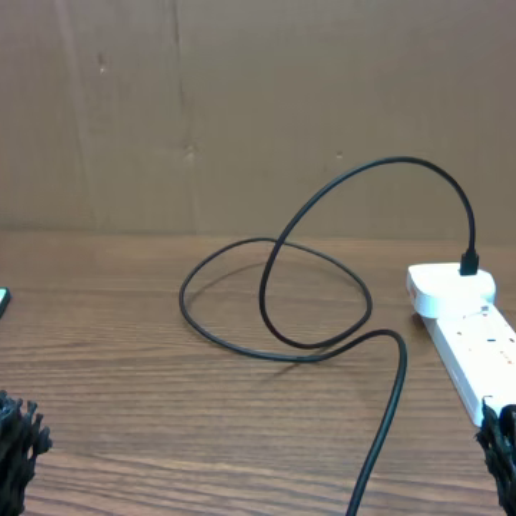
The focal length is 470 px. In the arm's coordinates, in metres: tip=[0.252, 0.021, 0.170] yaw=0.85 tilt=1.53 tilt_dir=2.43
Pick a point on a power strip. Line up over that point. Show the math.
Power strip: at (500, 379)
Going straight down, the gripper lands: below the image
Offset right in the image ≈ 0.162 m
Offset up in the image ≈ 0.190 m
Image right, in the arm's axes = (cos(yaw), sin(yaw)) = (cos(0.85), sin(0.85)) = (0.660, 0.751)
Image up, in the arm's axes = (-sin(yaw), cos(yaw)) = (-0.751, 0.660)
Move = offset right × image right + offset up × image up = 0.162 × (0.660, 0.751) + 0.190 × (-0.751, 0.660) = (-0.036, 0.247) m
Goal = tip + move = (0.252, 0.021) + (-0.036, 0.247) = (0.216, 0.268) m
Length of the move = √((-0.036)² + 0.247²) = 0.250 m
Lined up before the move (within 0.02 m)? 0.250 ≥ 0.02, so no
